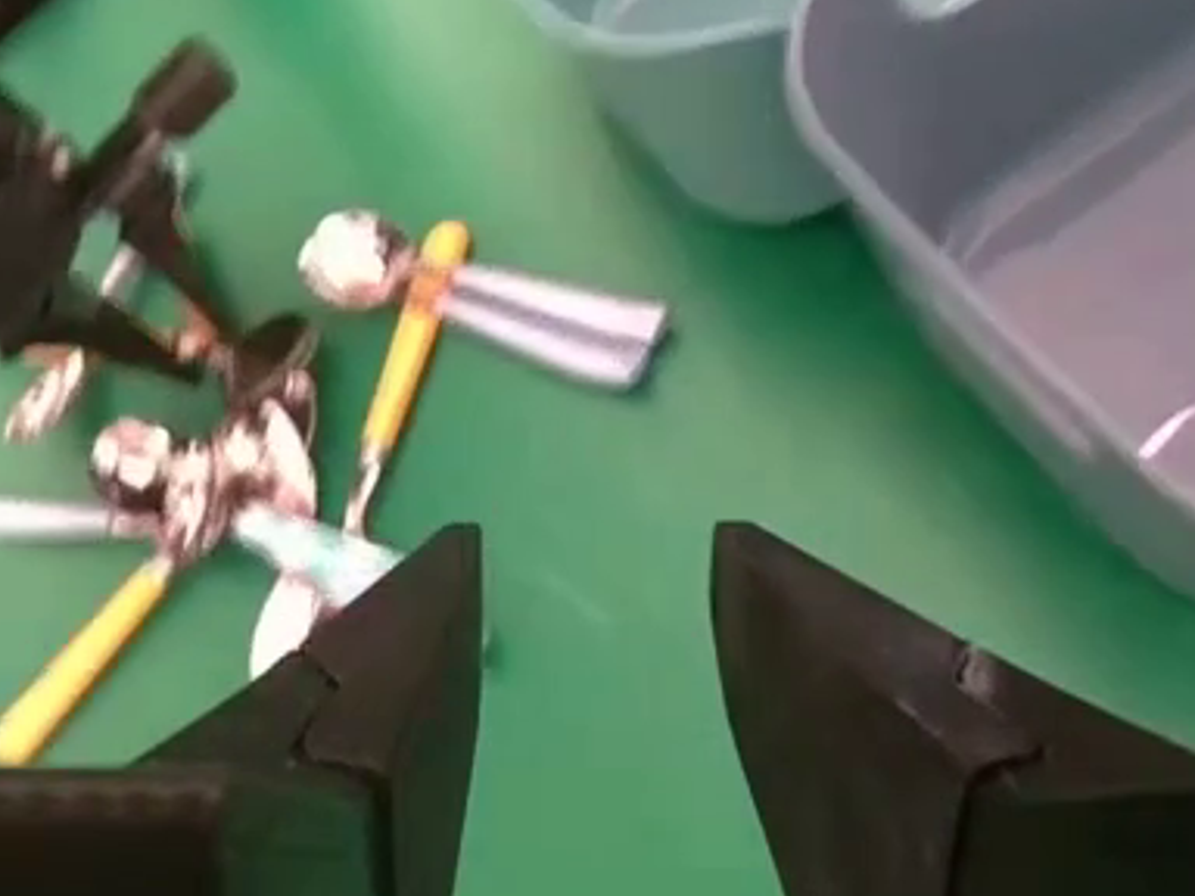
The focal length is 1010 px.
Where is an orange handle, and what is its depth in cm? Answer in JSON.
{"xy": [446, 244], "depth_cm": 39.5}
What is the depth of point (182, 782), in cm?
3.5
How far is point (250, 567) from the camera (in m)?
0.381
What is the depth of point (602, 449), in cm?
34.0
